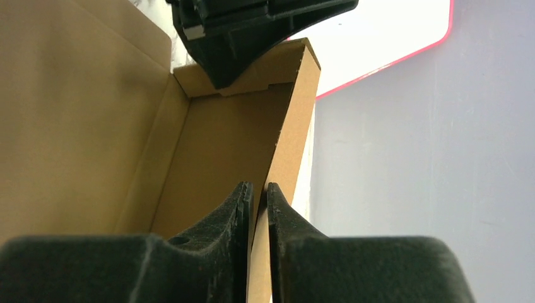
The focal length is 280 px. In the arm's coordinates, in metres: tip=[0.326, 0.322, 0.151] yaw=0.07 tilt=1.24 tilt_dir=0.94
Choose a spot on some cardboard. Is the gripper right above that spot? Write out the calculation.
Cardboard: at (132, 145)
Going straight down, the gripper lands at: (119, 174)
Gap right in the image ~ 0.013 m
Gap up in the image ~ 0.022 m
Image right, in the arm's axes = (cos(yaw), sin(yaw)) = (cos(0.07), sin(0.07)) = (0.998, 0.070)
Image up, in the arm's axes = (-sin(yaw), cos(yaw)) = (-0.070, 0.998)
Move = gap right * image right + gap up * image up = 0.013 * (0.998, 0.070) + 0.022 * (-0.070, 0.998) = (0.011, 0.023) m
Target = tip + move = (0.326, 0.322) + (0.011, 0.023) = (0.337, 0.345) m
Length of the move = sqrt(0.011**2 + 0.023**2) = 0.025 m
Lined up (within 0.02 m)? 0.025 >= 0.02, so no
